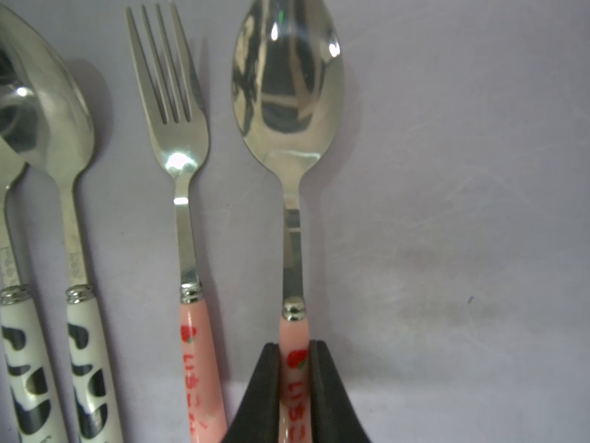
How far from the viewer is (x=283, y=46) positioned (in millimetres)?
82

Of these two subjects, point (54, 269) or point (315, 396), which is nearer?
point (315, 396)

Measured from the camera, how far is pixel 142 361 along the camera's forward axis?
113mm

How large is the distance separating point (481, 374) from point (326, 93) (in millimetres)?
125

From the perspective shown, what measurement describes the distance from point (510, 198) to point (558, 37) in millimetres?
55

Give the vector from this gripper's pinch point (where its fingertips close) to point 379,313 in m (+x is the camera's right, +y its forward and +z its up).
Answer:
(0.036, 0.009, 0.012)

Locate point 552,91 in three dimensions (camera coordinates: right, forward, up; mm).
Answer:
(95, 90, 45)

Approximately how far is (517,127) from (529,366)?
92 mm

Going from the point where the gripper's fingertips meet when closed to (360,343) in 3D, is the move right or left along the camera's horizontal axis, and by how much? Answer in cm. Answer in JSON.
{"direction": "right", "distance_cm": 2.8}

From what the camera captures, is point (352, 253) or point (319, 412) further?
point (352, 253)

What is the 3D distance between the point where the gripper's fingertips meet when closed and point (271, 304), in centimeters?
2.1

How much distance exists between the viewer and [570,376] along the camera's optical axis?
0.10 m

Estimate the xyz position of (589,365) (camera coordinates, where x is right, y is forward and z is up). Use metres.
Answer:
(0.123, 0.104, -0.056)

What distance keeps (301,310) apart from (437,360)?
66 millimetres

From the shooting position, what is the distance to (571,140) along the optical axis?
0.09 m

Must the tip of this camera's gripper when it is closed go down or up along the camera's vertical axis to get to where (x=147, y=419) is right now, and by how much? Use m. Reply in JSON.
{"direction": "down", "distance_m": 0.037}

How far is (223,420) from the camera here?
4.23 inches

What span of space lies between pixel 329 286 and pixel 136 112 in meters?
0.10

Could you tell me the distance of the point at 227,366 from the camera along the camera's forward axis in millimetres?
112

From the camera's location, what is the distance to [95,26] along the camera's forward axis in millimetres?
93

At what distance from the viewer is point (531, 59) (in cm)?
8.9

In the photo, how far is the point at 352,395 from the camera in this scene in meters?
0.11

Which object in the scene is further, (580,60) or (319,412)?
(580,60)

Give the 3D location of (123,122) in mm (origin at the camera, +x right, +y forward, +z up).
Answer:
(-68, 98, 37)

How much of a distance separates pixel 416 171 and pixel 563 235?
2.48 inches
